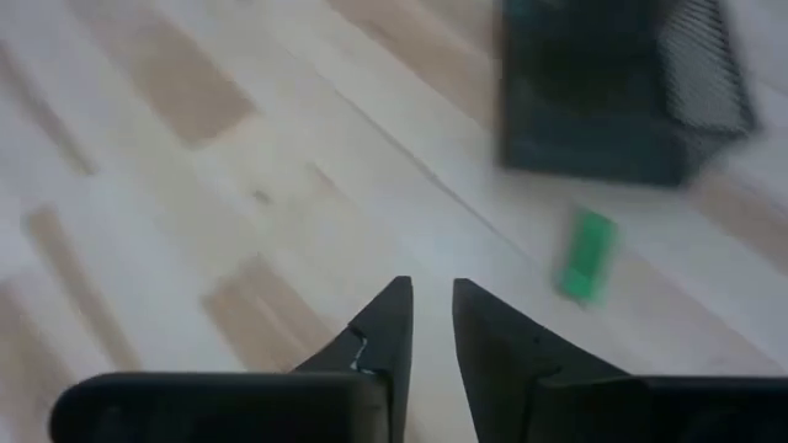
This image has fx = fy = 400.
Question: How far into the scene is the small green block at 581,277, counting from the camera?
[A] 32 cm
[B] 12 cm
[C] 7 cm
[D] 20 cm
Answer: D

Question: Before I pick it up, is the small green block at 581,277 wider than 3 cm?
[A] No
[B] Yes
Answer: A

